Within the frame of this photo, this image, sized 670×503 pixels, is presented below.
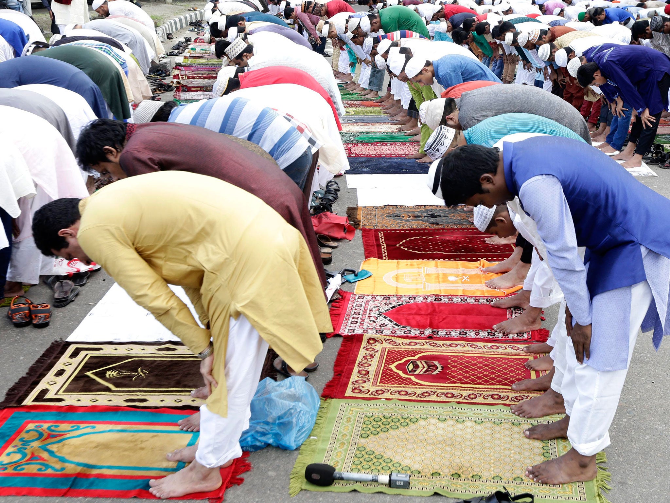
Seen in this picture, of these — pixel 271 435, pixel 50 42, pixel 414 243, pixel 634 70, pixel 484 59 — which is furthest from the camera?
pixel 484 59

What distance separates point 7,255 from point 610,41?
638cm

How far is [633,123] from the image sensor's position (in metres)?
6.28

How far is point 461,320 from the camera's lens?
11.3 feet

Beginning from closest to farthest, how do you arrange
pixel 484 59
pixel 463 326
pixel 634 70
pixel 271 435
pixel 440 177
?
pixel 440 177 → pixel 271 435 → pixel 463 326 → pixel 634 70 → pixel 484 59

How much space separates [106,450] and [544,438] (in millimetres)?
1711

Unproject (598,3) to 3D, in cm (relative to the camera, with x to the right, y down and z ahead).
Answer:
(469, -441, 1127)

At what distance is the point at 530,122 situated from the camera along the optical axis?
3270 mm

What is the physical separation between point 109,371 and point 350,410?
1.18 meters

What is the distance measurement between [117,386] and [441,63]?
3.85 m

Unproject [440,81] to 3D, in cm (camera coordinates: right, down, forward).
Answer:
(91, -146, 545)

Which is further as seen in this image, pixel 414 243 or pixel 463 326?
pixel 414 243

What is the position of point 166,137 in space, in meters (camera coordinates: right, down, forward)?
(-0.69, -0.46, 2.58)

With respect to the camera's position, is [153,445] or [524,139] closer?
[524,139]

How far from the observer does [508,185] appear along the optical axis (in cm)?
199

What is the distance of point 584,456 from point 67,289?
2.93 metres

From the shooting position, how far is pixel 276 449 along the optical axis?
249cm

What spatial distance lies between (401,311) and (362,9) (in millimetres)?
15481

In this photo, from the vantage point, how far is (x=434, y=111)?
13.7 ft

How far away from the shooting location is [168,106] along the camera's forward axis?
3373 mm

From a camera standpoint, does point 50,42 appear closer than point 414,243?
No

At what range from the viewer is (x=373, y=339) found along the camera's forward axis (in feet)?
10.7

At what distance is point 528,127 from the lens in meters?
3.24
